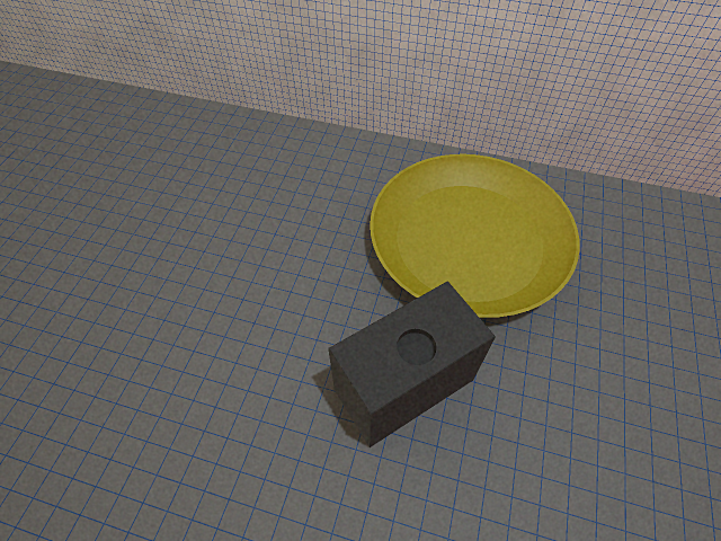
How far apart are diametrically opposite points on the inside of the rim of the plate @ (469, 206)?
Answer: 14 centimeters
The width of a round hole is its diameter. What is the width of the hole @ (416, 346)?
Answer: 2 centimeters
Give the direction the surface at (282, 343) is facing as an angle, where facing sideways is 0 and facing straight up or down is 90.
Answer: 90 degrees
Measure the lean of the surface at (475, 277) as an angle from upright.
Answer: 90 degrees
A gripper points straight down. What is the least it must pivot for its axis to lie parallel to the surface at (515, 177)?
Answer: 47 degrees
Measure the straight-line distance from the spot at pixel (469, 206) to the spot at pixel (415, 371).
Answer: 18 centimeters
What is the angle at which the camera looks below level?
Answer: 56 degrees
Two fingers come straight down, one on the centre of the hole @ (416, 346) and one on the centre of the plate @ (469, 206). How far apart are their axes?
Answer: 12 centimeters
